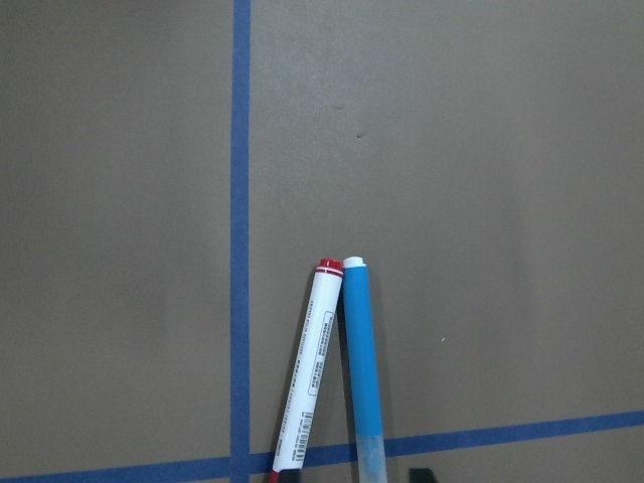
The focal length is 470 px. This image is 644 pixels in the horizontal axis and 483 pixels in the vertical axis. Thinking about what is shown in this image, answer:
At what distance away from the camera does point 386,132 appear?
299 millimetres

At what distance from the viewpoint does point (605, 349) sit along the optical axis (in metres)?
0.331

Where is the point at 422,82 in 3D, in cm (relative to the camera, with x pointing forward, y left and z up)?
(31.3, -6.7, 10.8)

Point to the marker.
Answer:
(317, 371)

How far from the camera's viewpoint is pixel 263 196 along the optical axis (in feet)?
0.870

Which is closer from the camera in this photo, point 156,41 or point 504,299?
point 156,41

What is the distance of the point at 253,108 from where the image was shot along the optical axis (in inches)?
10.68

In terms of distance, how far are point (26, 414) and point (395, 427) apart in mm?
189

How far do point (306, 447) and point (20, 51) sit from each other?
25.3cm

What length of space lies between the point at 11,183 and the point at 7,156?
0.045 feet

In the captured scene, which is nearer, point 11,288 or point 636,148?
point 11,288

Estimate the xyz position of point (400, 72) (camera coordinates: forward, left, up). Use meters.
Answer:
(0.309, -0.052, 0.113)

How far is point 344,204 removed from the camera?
0.923ft

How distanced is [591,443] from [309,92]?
0.298 m

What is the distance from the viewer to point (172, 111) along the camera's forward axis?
10.05 inches

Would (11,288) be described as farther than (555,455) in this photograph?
No

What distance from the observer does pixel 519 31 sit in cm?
35.0

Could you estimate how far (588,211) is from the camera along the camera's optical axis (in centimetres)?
34.6
